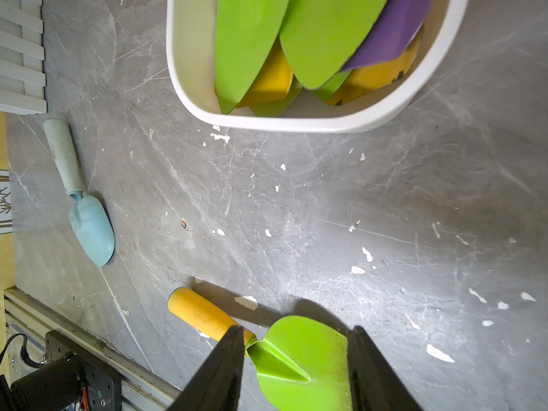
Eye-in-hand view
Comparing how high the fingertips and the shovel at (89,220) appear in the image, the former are lower.
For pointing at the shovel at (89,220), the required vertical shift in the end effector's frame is down.
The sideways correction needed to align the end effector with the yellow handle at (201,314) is 8.3 cm to the left.
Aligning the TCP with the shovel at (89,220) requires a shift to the left.
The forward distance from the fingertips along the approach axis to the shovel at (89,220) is 19.8 cm.
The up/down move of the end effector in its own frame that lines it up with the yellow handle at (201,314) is 8.8 cm down.
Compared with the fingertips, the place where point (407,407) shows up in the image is lower.
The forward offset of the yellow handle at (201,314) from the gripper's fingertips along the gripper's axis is 8.4 cm.
